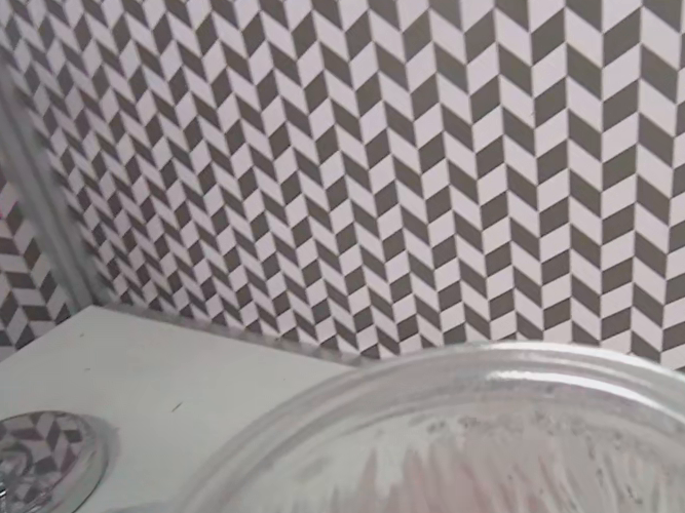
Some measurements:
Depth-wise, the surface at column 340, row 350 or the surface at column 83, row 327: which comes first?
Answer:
surface at column 340, row 350
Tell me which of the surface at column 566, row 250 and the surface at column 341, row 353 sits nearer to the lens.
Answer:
surface at column 566, row 250
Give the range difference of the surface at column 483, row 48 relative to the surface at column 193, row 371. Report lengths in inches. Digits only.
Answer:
-9.0
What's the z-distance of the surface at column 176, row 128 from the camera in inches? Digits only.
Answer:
25.9
